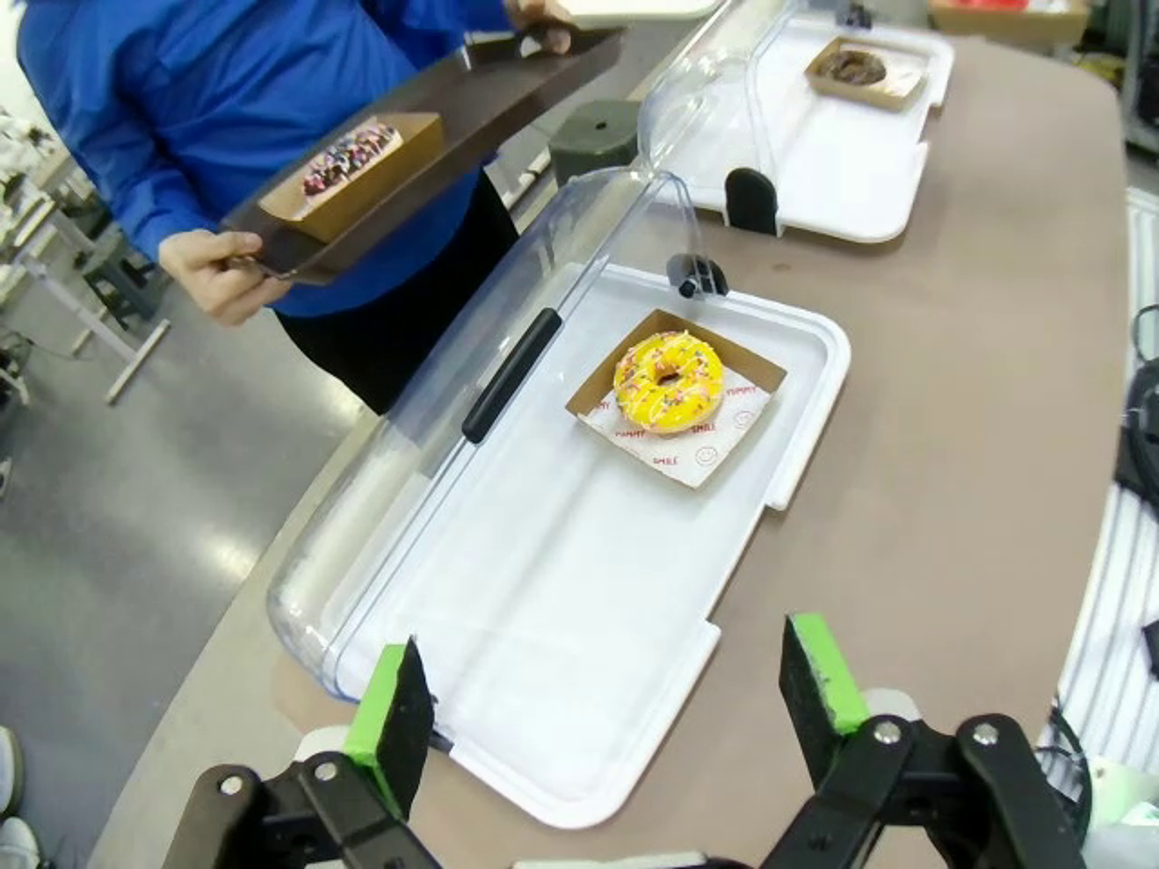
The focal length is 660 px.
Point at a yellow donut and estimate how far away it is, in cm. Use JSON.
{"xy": [670, 379], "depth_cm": 54.7}
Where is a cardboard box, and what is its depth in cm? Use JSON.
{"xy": [685, 457], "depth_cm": 51.9}
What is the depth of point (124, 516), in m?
2.125
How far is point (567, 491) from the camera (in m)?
0.545
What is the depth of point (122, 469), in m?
2.265
